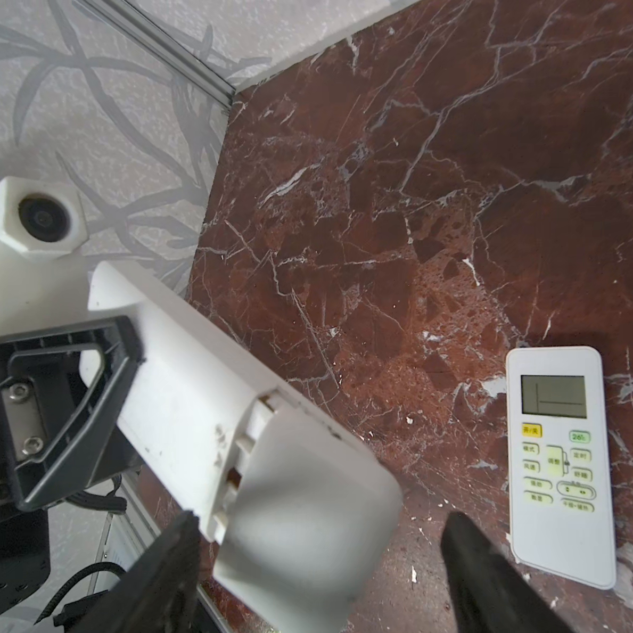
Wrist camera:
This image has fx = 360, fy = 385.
Query: In the direction the gripper is pointing, how far off is the face-up remote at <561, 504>? Tell me briefly.
Result: Around 8.8 cm to go.
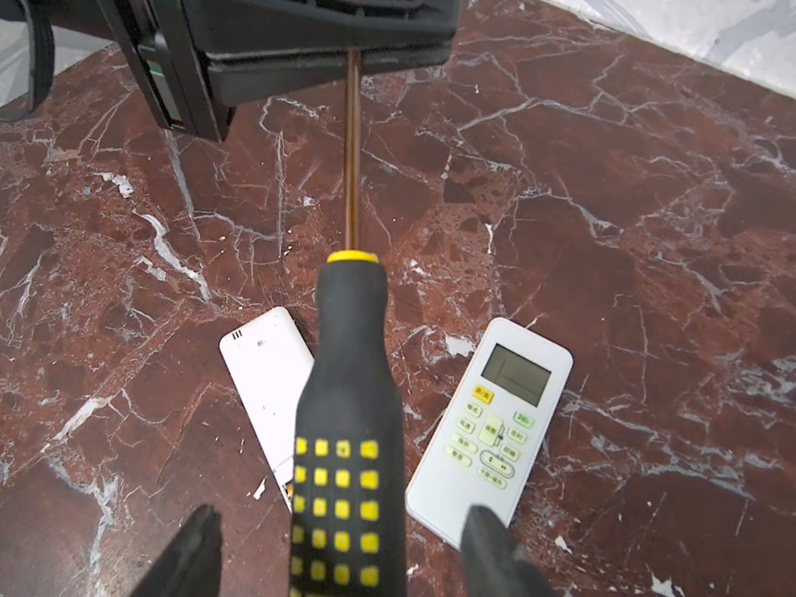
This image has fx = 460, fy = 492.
Query: In the direction the gripper is pointing, how far off is the white remote control at <478, 460>? Tell me briefly.
Result: Around 12.8 cm to go.
